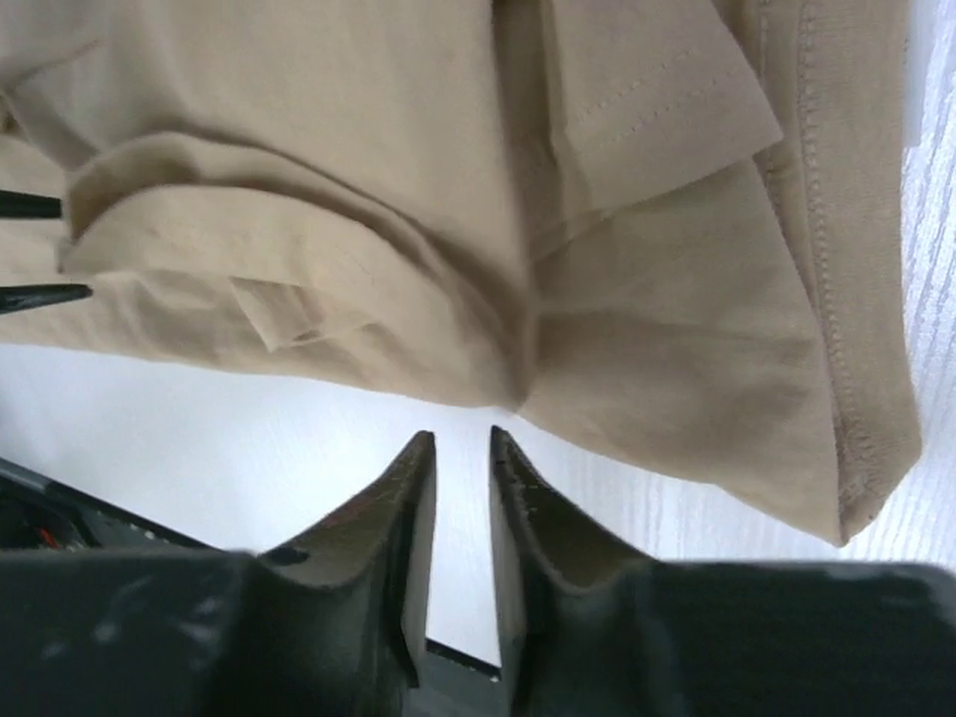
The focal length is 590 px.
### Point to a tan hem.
<321, 241>

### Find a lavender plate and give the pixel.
No lavender plate visible

